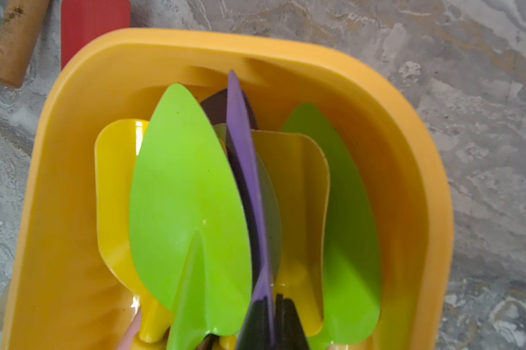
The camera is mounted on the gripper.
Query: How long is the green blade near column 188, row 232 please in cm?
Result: 9.5
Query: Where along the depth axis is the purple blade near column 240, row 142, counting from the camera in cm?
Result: 10.2
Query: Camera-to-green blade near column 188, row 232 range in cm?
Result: 11.8
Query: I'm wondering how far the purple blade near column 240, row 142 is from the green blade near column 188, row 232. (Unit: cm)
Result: 4.4
